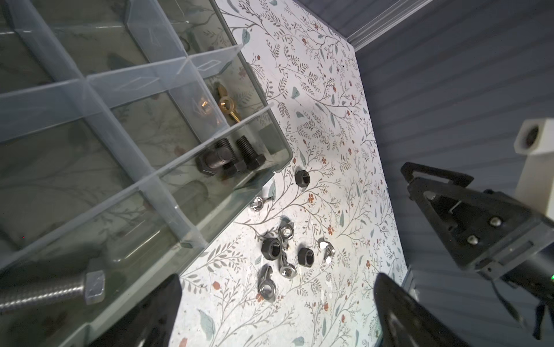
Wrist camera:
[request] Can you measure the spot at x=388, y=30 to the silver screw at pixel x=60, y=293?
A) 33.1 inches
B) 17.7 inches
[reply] A) 33.1 inches
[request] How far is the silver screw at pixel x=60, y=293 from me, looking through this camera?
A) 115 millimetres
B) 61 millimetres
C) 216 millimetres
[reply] A) 115 millimetres
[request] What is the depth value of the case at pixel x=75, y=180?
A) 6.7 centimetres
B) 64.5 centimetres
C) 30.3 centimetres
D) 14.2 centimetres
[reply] D) 14.2 centimetres
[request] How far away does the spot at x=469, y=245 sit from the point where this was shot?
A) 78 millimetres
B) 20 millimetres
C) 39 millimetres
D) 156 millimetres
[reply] D) 156 millimetres
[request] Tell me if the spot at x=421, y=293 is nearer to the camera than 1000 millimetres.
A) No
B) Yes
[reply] B) Yes
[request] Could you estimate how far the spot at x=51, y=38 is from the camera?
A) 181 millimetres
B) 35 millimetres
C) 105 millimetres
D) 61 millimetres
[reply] C) 105 millimetres
